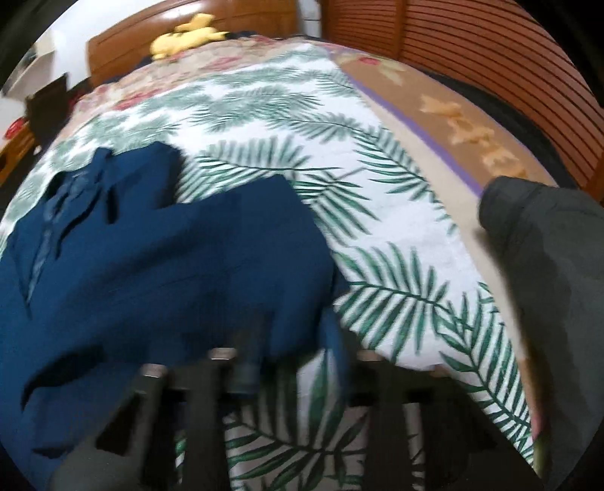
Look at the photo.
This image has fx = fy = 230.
The spot at pixel (149, 85) or the spot at pixel (479, 311), farther from camera?
Of the spot at pixel (149, 85) and the spot at pixel (479, 311), the more remote from the camera is the spot at pixel (149, 85).
Tell me which of the spot at pixel (143, 176) and the spot at pixel (333, 98) sits nearer to the lens.
Of the two, the spot at pixel (143, 176) and the spot at pixel (333, 98), the one nearest the camera is the spot at pixel (143, 176).
The spot at pixel (230, 259) — depth (inches)?
The picture puts the spot at pixel (230, 259) at a depth of 5.0 in.
What's the depth of the spot at pixel (426, 308) in this frame (inches)?
The spot at pixel (426, 308) is at a depth of 4.7 in.
Work out how far the spot at pixel (464, 131) is from the camera's viewpoint. [inches]
The spot at pixel (464, 131) lies at roughly 7.6 in from the camera.
